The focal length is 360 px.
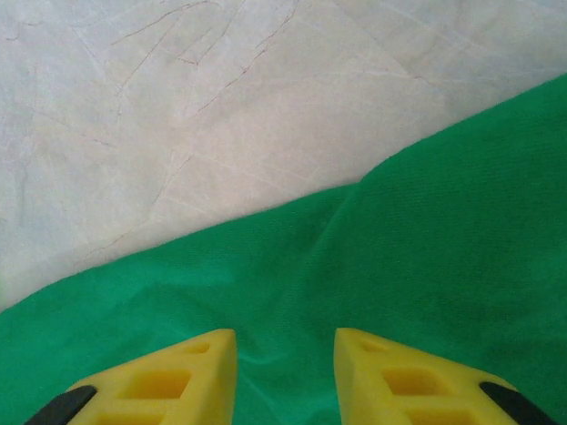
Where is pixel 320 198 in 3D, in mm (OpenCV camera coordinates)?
(11, -4, 109)

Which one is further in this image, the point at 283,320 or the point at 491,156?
the point at 283,320

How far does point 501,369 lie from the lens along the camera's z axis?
8.8 centimetres

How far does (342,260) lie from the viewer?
0.102 meters

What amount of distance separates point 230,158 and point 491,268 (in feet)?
0.277

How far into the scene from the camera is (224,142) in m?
0.124

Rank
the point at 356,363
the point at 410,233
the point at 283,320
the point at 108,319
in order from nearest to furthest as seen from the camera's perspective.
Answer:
the point at 356,363 < the point at 410,233 < the point at 283,320 < the point at 108,319

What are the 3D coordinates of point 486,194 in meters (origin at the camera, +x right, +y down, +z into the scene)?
(0.046, -0.004, 0.081)

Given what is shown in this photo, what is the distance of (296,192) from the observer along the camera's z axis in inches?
4.54

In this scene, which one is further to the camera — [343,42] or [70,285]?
[70,285]

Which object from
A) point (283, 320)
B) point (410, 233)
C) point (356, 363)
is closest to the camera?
point (356, 363)

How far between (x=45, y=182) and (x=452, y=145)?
0.195 m

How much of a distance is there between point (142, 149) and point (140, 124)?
1.0 cm

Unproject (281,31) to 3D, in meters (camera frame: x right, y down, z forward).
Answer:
(-0.001, -0.053, 0.103)

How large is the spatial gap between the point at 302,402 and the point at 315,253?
0.054 m

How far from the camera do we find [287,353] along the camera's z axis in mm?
117

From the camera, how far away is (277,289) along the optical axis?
4.63 inches

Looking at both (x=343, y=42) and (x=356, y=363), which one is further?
(x=343, y=42)

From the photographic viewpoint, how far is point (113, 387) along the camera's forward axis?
63 millimetres

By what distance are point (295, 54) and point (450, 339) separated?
0.290 ft

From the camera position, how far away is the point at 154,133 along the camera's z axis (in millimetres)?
138

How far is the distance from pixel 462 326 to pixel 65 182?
0.183m

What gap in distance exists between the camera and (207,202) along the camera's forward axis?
0.135m
